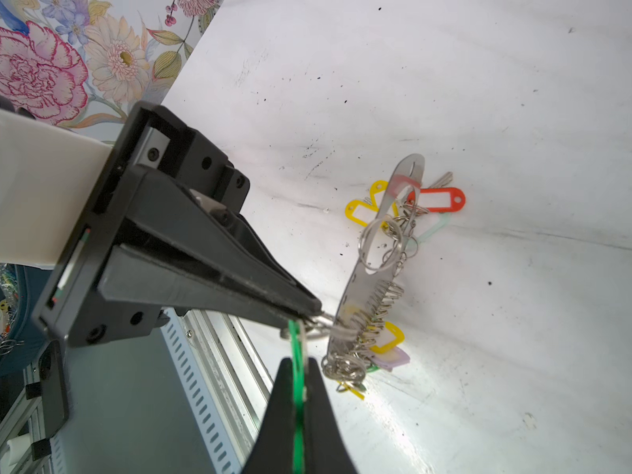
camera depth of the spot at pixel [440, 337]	24.6 cm
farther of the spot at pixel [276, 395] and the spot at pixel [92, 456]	the spot at pixel [92, 456]
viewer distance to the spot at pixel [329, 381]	28.2 cm
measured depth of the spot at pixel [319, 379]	8.3 cm
